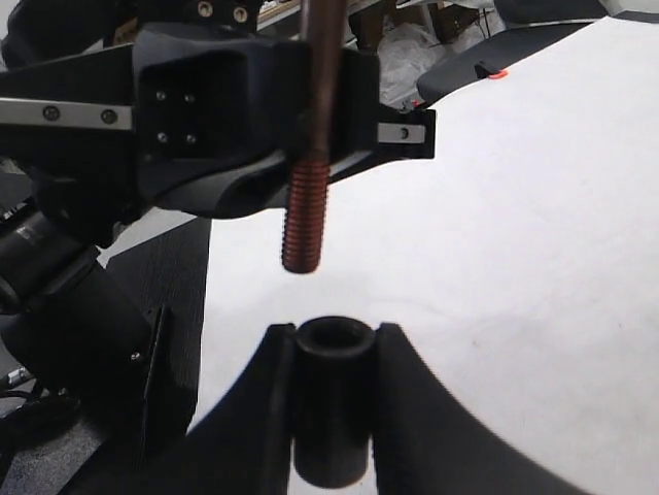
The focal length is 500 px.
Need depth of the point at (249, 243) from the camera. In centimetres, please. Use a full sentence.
The range from the camera to the point at (249, 243) is 54.0 centimetres.
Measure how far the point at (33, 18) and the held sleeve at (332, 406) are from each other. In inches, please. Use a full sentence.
The straight-line distance between the point at (33, 18) and the held sleeve at (332, 406) is 7.9 inches.
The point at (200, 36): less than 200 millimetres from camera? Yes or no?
yes
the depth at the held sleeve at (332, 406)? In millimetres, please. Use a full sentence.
The estimated depth of the held sleeve at (332, 406) from the camera is 101 millimetres.
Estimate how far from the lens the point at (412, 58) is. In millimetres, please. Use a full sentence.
The point at (412, 58) lies at roughly 2129 millimetres from the camera.
